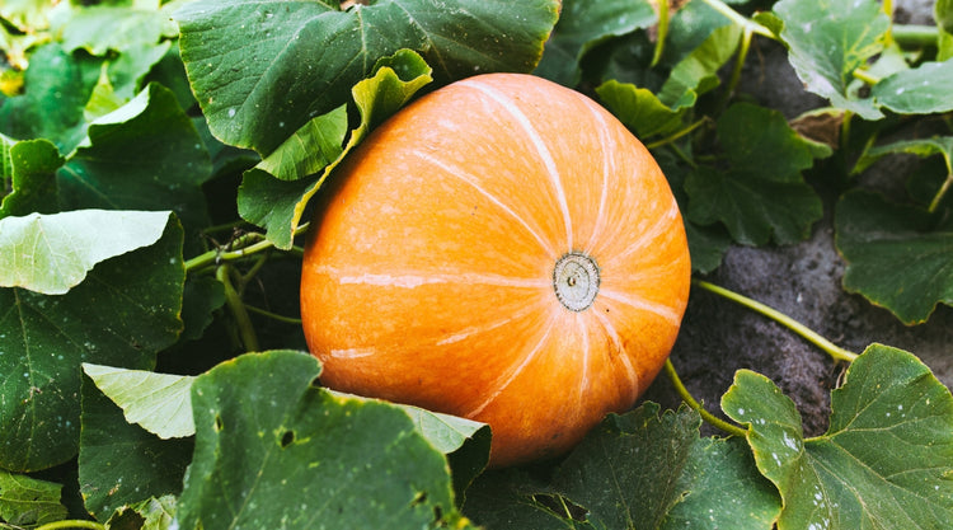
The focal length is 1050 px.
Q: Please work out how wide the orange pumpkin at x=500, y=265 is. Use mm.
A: about 253 mm
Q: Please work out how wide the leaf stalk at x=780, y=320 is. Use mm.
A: about 8 mm
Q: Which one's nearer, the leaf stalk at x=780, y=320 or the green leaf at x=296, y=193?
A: the green leaf
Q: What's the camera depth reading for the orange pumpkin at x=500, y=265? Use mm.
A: about 665 mm
